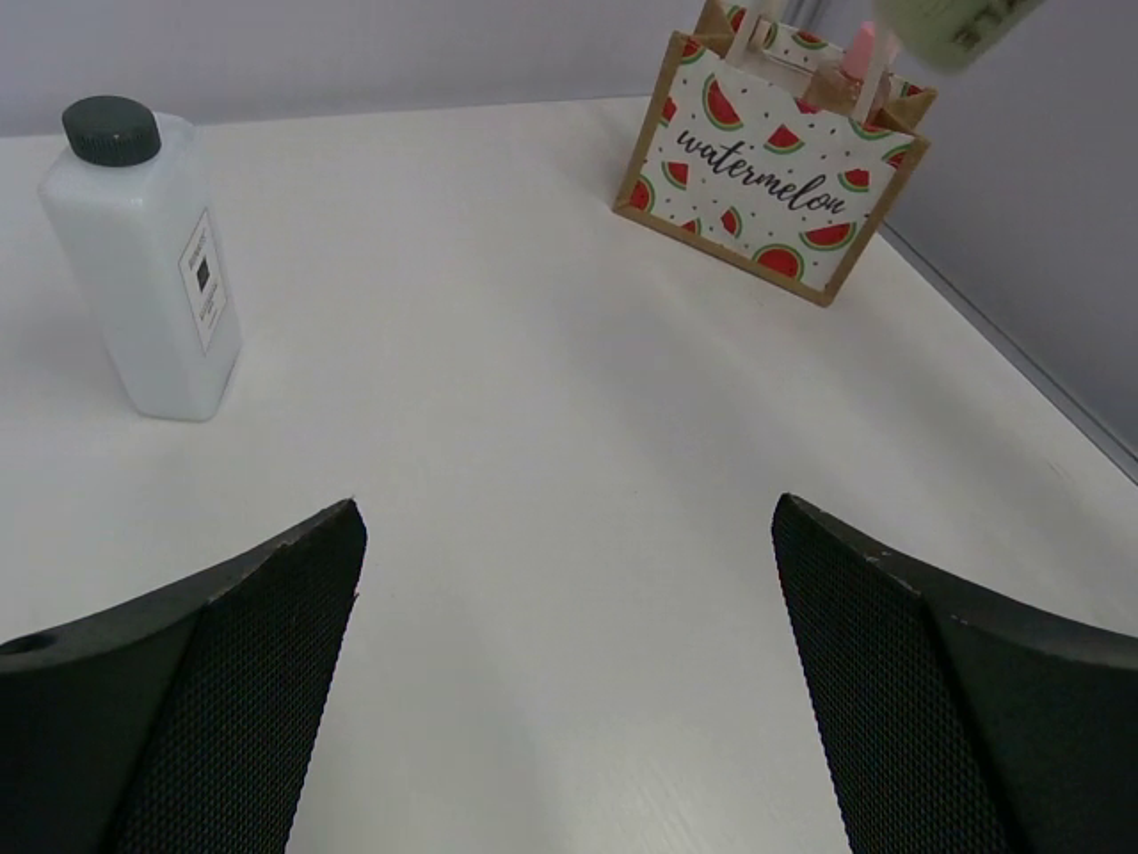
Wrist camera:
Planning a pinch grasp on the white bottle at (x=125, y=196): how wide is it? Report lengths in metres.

~0.069 m

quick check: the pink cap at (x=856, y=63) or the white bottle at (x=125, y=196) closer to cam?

the white bottle

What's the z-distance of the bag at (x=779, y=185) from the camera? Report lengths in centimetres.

~54.6 cm

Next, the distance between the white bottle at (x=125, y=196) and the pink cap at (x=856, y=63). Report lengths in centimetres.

~47.3 cm

